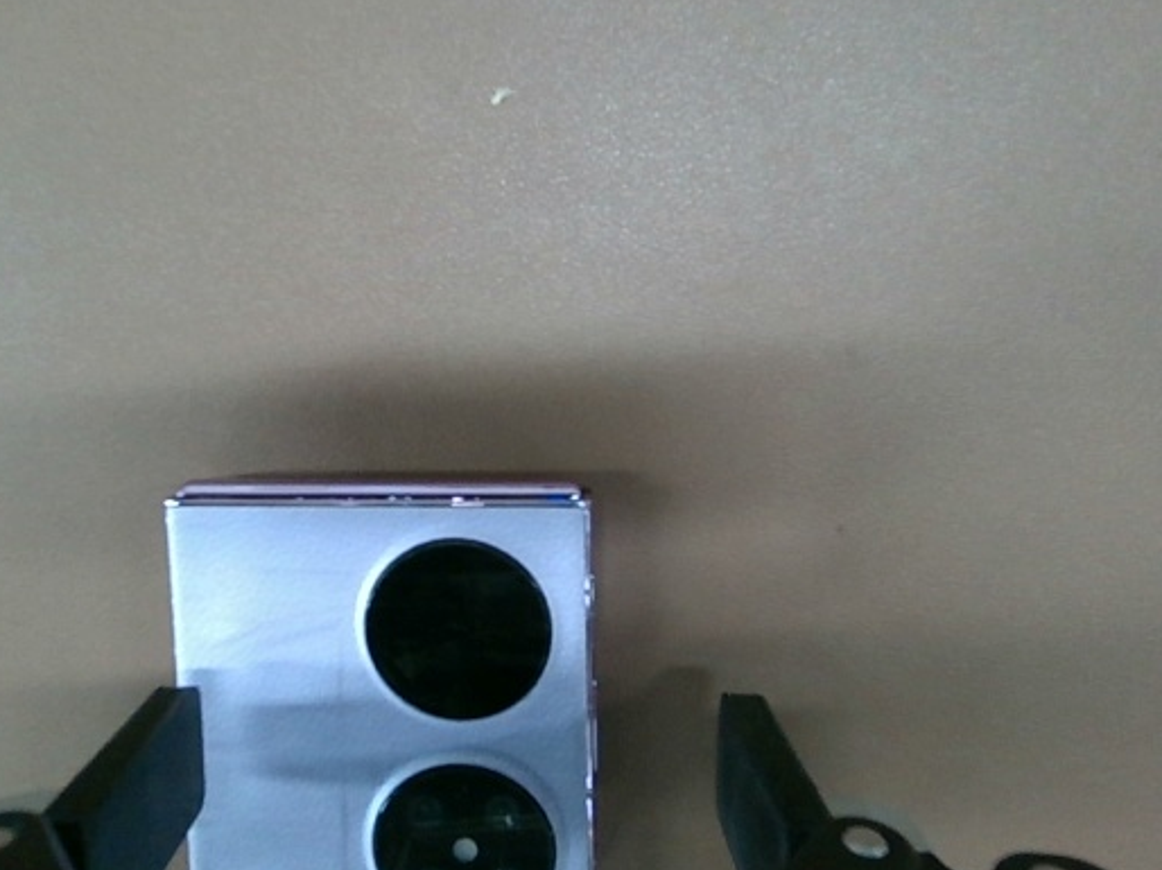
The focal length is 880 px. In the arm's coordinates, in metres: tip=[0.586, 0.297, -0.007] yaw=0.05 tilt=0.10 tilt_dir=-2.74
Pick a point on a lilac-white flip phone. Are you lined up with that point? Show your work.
Lilac-white flip phone: at (378, 699)
Going straight down, the gripper lands at: (463, 711)
Offset right in the image ≈ -0.013 m
Offset up in the image ≈ 0.009 m
Image right, in the arm's axes = (cos(yaw), sin(yaw)) = (cos(0.05), sin(0.05)) = (0.999, 0.050)
Image up, in the arm's axes = (-sin(yaw), cos(yaw)) = (-0.050, 0.999)
Move = offset right × image right + offset up × image up = -0.013 × (0.999, 0.050) + 0.009 × (-0.050, 0.999) = (-0.013, 0.008) m
Target = tip + move = (0.586, 0.297) + (-0.013, 0.008) = (0.573, 0.305) m
Length of the move = √((-0.013)² + 0.008²) = 0.015 m
Lined up (within 0.02 m)? 0.015 < 0.02, so yes
